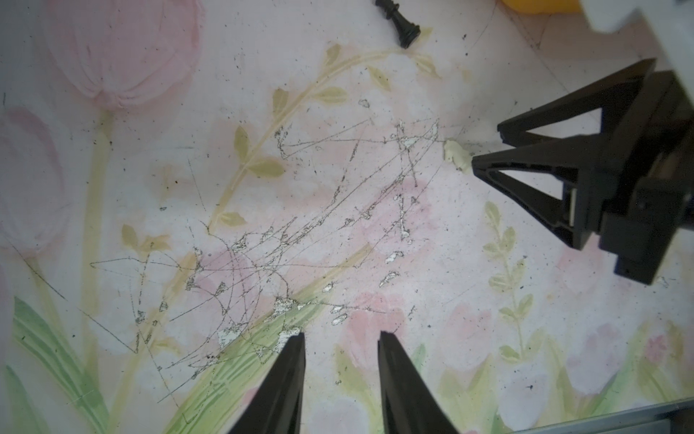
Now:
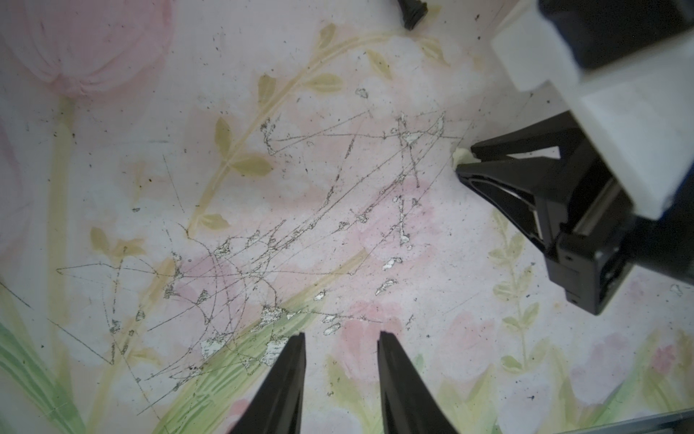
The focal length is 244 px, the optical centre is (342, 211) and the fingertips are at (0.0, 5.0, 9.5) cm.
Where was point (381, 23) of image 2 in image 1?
[380, 43]
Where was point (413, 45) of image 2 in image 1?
[409, 61]
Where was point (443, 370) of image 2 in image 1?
[444, 359]
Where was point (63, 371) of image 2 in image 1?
[91, 360]
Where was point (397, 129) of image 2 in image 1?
[395, 134]
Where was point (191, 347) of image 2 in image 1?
[209, 336]
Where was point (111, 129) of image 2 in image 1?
[143, 137]
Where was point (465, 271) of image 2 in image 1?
[461, 263]
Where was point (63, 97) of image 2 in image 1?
[103, 110]
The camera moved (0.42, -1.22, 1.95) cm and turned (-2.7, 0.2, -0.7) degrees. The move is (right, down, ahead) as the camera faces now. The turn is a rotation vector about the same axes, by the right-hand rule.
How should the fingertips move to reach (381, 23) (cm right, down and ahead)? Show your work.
Match in image 1: (380, 43)
Lens distortion: small
With the camera's turn undone = (380, 43) rotated by (2.7, -0.2, 0.7) degrees = (383, 26)
Parallax in y = 26 - 23 = 3 px, too small to triangulate
Depth ≈ 18.0 cm
Right of the camera ≈ 2.9 cm
Down from the camera ≈ -13.1 cm
From the fingertips = (right, down, depth) - fingertips = (2.9, -13.1, 18.0) - (0.0, 5.0, 9.5) = (2.9, -18.1, 8.5) cm
If I closed now, would that point be between the fingertips? no
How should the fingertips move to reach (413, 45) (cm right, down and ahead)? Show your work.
Match in image 1: (409, 61)
Lens distortion: small
With the camera's turn undone = (409, 61) rotated by (2.7, -0.2, 0.7) degrees = (412, 46)
Parallax in x = 412 - 413 = -1 px, too small to triangulate
Depth ≈ 18.5 cm
Right of the camera ≈ 5.4 cm
Down from the camera ≈ -11.8 cm
From the fingertips = (right, down, depth) - fingertips = (5.4, -11.8, 18.5) - (0.0, 5.0, 9.5) = (5.4, -16.8, 9.0) cm
If I closed now, would that point be between the fingertips? no
